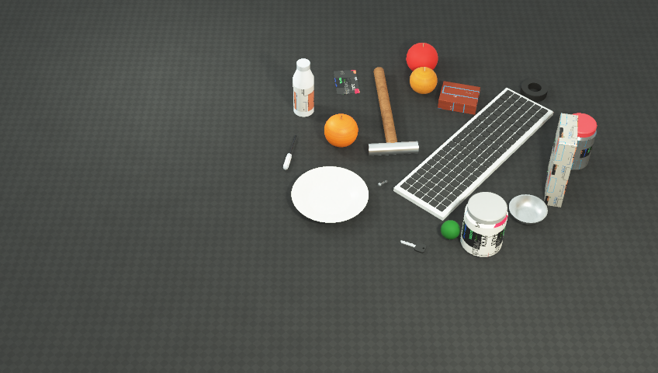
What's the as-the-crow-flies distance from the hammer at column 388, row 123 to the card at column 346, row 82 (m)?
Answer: 0.19 metres.
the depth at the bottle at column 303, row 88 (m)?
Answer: 2.27 metres.
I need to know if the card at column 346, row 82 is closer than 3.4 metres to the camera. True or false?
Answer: True.
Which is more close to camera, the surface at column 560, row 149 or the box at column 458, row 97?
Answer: The surface at column 560, row 149.
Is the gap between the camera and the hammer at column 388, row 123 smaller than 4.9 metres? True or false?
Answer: True.
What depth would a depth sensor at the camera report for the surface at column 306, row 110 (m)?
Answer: 2.32 metres.
